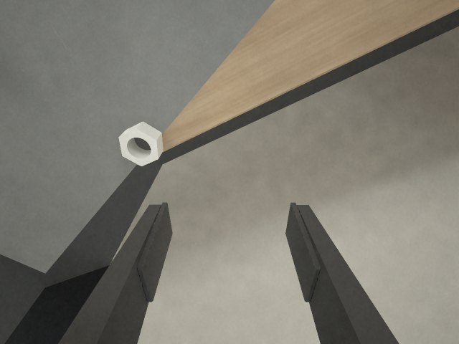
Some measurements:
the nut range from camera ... 21.3 centimetres
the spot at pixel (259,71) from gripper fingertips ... 13.7 centimetres
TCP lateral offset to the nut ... 8.6 centimetres to the left
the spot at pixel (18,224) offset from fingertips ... 25.7 centimetres to the left / 13.9 centimetres down / 14.6 centimetres forward
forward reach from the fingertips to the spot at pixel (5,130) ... 13.9 centimetres
